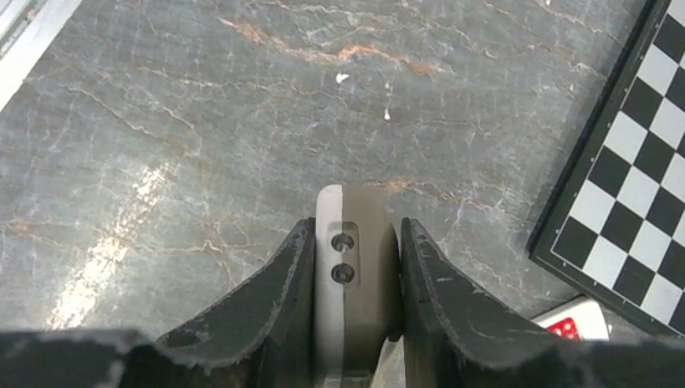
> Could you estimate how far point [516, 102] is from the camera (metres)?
Looking through the camera, point [516, 102] is about 0.459 m away.
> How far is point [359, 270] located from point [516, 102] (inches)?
Point [359, 270] and point [516, 102] sit about 14.9 in from each other.
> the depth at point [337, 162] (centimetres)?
In this image, the depth of point [337, 162] is roughly 42.3 cm.
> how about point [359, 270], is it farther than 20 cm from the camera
No
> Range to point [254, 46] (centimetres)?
The distance between the lens and point [254, 46] is 40.6 cm.
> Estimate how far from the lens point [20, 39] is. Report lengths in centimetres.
The z-distance from the camera to point [20, 39] is 37.2 cm.
